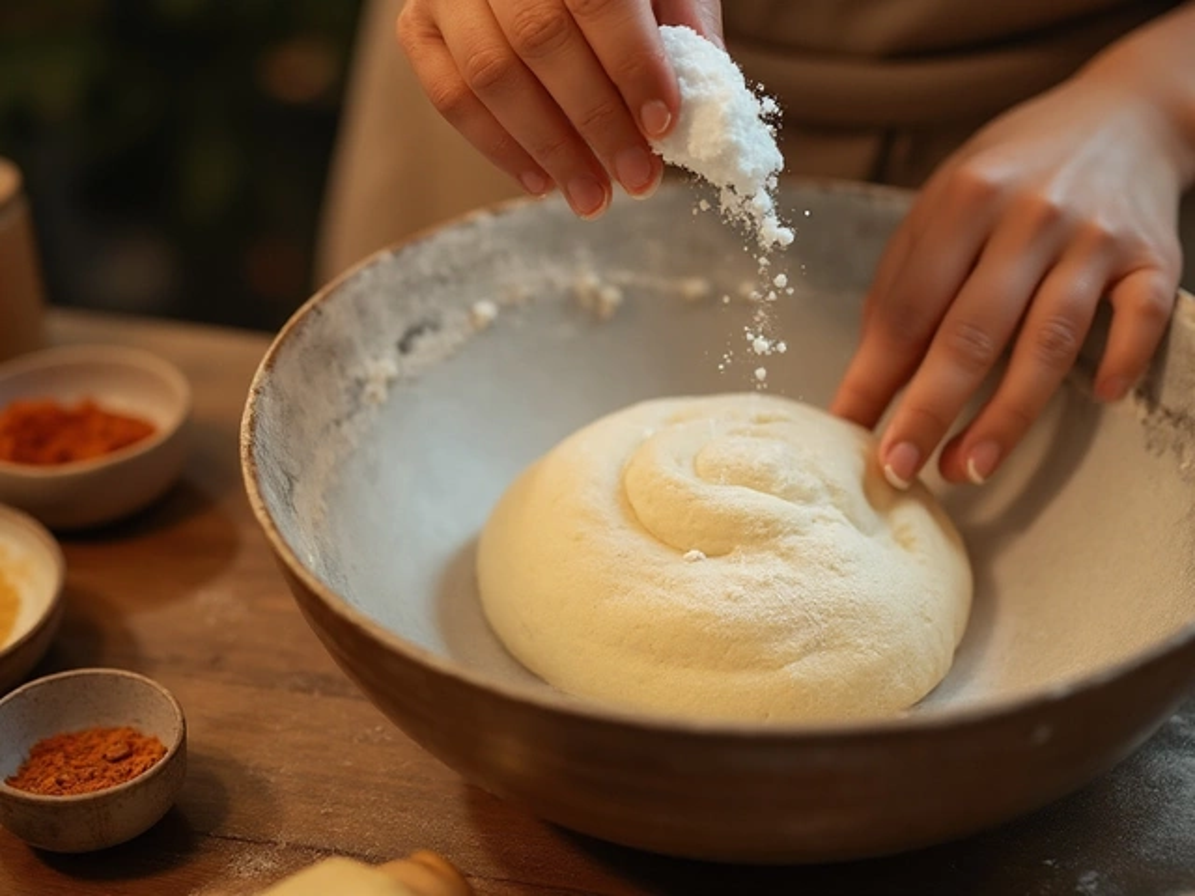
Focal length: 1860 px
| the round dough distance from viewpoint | 64 centimeters. |
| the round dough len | 17 centimeters. |
